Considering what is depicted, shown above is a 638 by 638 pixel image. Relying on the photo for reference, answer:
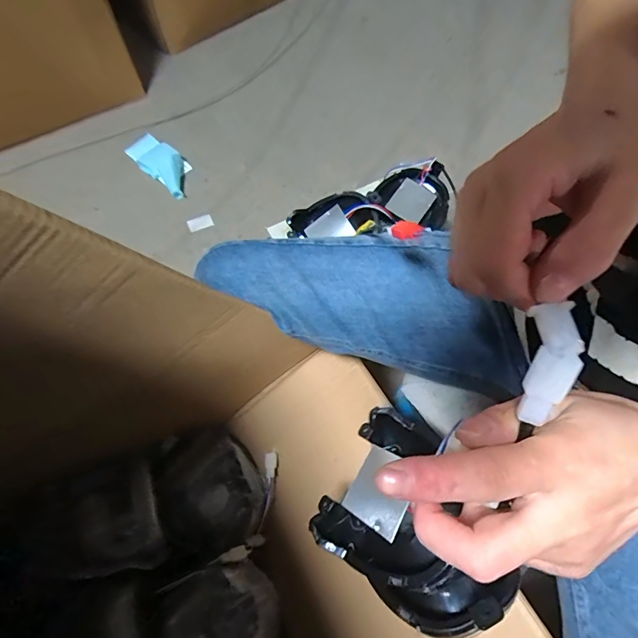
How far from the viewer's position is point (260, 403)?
1.852 ft

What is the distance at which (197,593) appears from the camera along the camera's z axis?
45.7 centimetres

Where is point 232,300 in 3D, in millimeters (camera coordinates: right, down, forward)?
(-78, -16, 371)

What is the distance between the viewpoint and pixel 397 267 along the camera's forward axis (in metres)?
0.414

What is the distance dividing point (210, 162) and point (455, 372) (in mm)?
991

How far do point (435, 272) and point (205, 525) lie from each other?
1.316ft

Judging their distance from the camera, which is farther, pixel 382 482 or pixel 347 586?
pixel 347 586

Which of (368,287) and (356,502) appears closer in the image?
(356,502)

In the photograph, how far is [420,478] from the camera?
145mm

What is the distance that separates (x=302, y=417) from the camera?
22.27 inches

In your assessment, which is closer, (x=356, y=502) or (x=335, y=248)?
(x=356, y=502)

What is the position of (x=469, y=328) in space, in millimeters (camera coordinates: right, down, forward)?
(144, 10, 396)

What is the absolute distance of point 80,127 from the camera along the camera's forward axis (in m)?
1.164

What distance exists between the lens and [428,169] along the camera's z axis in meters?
0.694

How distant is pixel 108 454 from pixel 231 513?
16.6 centimetres

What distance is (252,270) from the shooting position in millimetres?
411

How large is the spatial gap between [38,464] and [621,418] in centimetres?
50.5

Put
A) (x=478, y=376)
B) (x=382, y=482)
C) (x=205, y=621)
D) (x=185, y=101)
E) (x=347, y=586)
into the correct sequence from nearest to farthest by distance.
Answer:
(x=382, y=482)
(x=478, y=376)
(x=205, y=621)
(x=347, y=586)
(x=185, y=101)

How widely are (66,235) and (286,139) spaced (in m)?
1.078

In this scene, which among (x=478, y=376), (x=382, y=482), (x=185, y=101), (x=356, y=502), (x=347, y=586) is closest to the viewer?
(x=382, y=482)

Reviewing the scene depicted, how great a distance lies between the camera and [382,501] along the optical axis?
0.351 m

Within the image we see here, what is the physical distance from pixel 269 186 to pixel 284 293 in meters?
0.644

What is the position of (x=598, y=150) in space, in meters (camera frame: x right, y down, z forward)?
(0.099, -0.060, 0.147)
